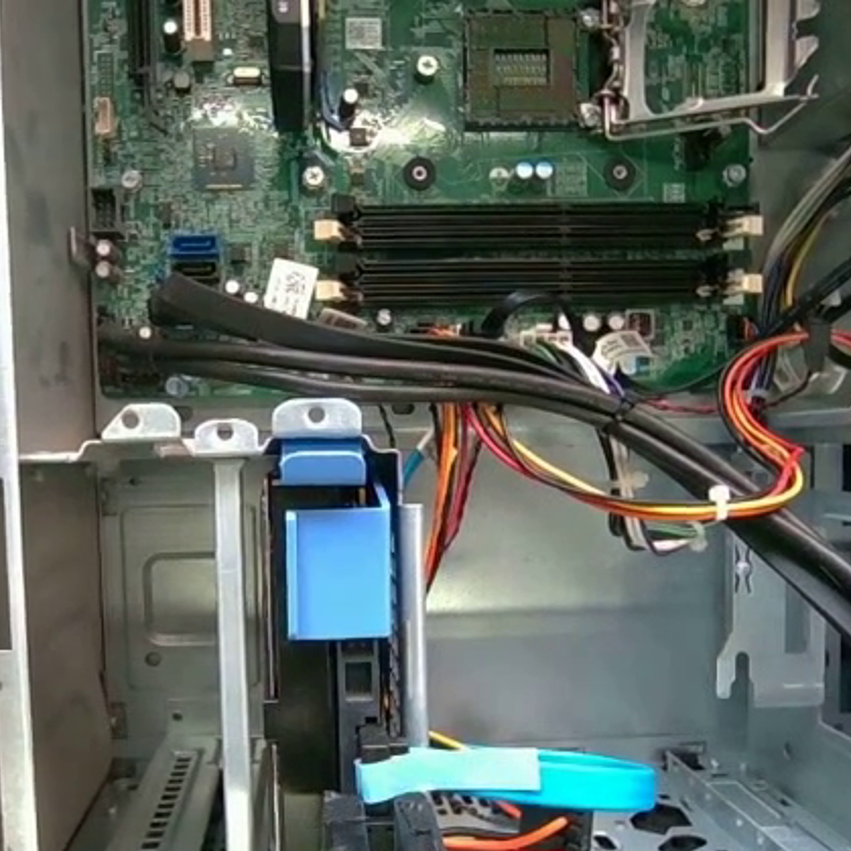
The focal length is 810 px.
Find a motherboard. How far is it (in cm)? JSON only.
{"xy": [395, 163], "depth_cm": 29.3}
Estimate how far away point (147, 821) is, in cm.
24.8
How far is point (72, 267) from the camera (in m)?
0.270
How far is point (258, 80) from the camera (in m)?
0.288
